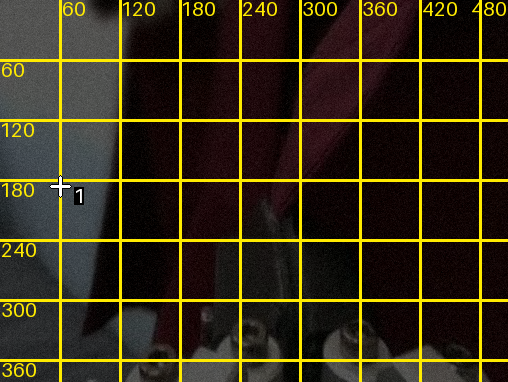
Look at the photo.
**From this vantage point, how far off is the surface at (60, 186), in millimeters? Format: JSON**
{"estimate_mm": 1080}

